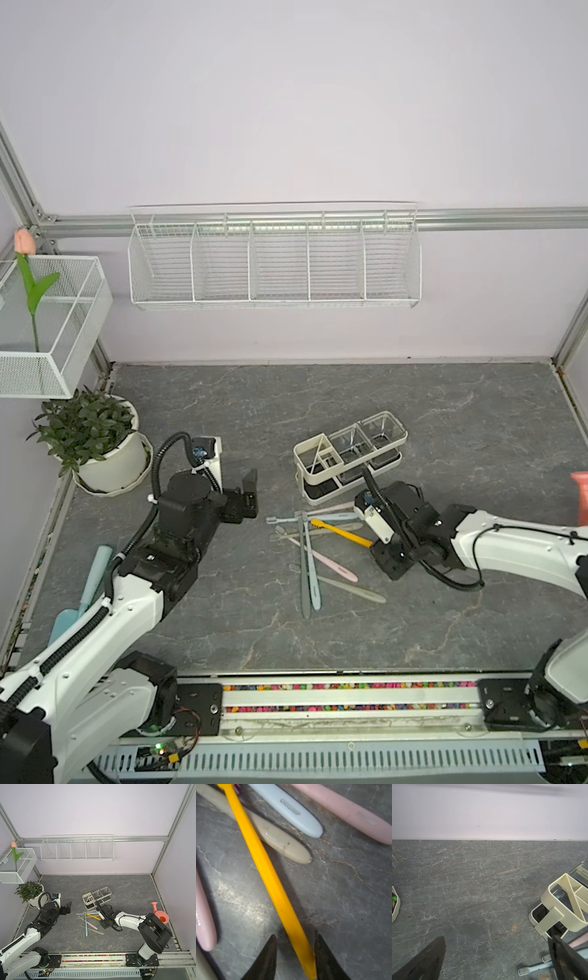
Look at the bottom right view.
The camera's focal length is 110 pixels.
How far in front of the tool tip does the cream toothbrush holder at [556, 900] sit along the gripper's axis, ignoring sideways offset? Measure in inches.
3.7
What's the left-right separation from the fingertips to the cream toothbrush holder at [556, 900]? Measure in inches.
4.2 right
